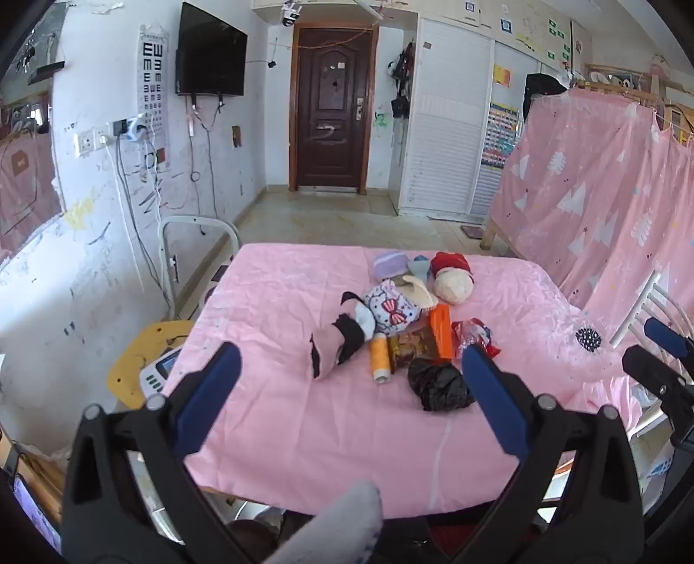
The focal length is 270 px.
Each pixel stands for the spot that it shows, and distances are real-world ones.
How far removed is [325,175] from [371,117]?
2.802 feet

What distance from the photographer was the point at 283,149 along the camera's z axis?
2.706 m

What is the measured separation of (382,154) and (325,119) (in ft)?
2.465

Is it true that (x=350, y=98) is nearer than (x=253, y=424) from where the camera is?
No

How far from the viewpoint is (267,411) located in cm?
20.6

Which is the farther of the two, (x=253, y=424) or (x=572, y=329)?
(x=572, y=329)

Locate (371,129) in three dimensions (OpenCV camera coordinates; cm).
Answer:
(23.4, -158.8, 262.3)

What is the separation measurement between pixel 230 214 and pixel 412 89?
1.876 m

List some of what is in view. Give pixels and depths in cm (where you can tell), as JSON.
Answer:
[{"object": "pink-covered table", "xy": [278, 417], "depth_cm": 20.3}, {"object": "yellow thread spool", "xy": [380, 358]}, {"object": "yellow stool", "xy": [143, 356], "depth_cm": 55.5}, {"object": "crumpled black plastic bag", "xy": [438, 385], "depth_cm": 20.7}, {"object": "brown snack packet", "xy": [410, 347], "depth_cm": 25.4}, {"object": "pink curtain", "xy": [599, 195]}]

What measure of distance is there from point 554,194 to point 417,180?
1.356 m

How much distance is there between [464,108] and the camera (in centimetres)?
195.7

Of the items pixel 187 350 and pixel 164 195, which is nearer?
pixel 187 350

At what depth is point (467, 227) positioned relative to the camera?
97.62 inches

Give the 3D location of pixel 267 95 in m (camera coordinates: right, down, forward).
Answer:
(-0.894, -1.918, 2.310)

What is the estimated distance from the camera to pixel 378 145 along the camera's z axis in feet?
8.958

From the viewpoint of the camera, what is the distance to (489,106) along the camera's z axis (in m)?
1.922

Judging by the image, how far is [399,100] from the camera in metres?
1.986

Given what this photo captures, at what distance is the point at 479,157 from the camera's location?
2.231 meters
